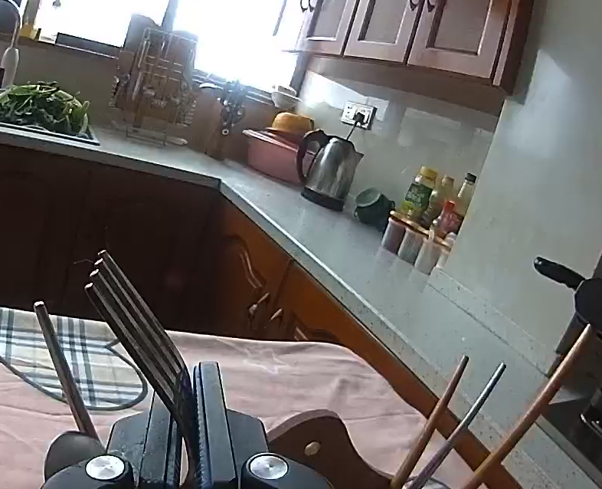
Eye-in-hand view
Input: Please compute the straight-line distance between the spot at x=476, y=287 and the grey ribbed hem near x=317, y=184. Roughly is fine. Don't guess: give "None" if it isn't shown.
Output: None
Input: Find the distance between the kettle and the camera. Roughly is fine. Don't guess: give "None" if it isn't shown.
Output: 59 inches
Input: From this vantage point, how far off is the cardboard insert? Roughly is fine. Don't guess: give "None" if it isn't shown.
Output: None
